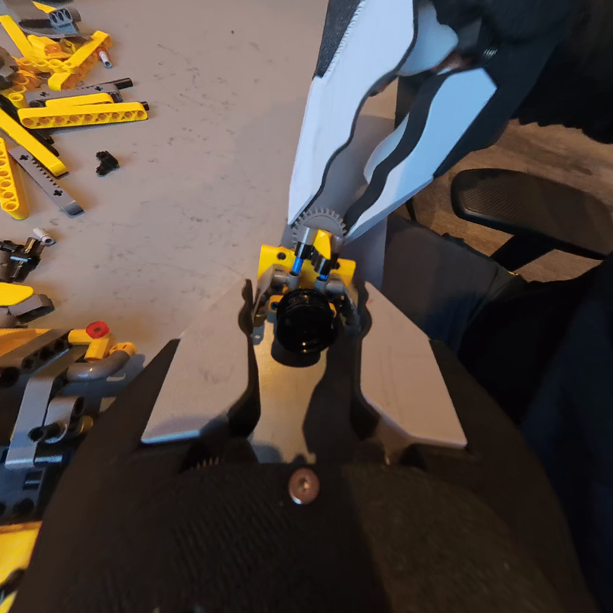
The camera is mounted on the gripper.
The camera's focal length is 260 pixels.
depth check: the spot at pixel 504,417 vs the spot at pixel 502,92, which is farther The spot at pixel 502,92, by depth.
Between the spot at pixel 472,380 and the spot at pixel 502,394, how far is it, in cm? Around 19.3 centimeters, point to point.
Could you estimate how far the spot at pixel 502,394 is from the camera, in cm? Roughly 22.0 centimeters.
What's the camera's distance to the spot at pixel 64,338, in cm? I'd estimate 11.2 centimeters.
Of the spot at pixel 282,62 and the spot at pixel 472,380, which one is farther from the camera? The spot at pixel 282,62 is the farther one.
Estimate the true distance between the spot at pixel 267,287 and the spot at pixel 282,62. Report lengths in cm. It comes to 25.1 centimeters.
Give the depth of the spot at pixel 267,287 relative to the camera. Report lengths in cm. The depth is 13.3 centimeters.
